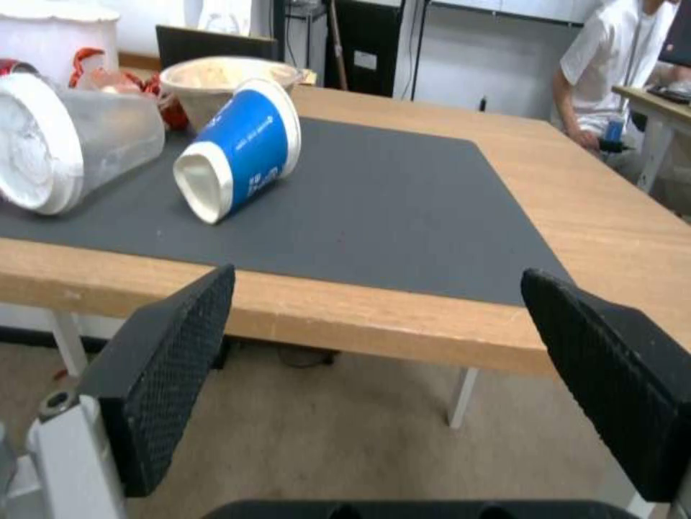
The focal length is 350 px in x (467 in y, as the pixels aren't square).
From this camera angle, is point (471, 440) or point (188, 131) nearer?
point (188, 131)

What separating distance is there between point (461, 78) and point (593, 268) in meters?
2.735

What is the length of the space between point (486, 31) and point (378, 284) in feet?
9.340

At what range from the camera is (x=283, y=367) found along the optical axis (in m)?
1.206

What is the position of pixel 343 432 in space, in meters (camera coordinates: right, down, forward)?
(-0.011, 0.385, 1.061)

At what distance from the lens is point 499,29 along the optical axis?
2577mm

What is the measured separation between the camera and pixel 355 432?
1.065m

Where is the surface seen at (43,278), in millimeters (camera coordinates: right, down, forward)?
(-220, 8, 250)

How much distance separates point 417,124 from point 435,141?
8.5 cm

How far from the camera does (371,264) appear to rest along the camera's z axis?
29.3 cm

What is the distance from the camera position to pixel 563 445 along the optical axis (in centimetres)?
110.8

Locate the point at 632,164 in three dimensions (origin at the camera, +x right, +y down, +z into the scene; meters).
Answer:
(1.279, -0.332, 1.551)

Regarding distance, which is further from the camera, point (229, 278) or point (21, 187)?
point (21, 187)

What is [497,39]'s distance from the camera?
8.547ft

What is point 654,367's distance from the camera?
7.5 cm

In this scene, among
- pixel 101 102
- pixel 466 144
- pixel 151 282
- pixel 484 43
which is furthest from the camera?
pixel 484 43

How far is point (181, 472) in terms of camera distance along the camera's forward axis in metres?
0.920

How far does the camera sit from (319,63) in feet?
8.341

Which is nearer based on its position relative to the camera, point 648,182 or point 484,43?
point 648,182

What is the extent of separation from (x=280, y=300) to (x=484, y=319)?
149mm

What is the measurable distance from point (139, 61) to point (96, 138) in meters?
0.569

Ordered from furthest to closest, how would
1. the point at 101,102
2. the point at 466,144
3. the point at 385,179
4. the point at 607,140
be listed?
the point at 607,140
the point at 466,144
the point at 385,179
the point at 101,102

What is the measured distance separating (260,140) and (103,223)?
0.149 meters
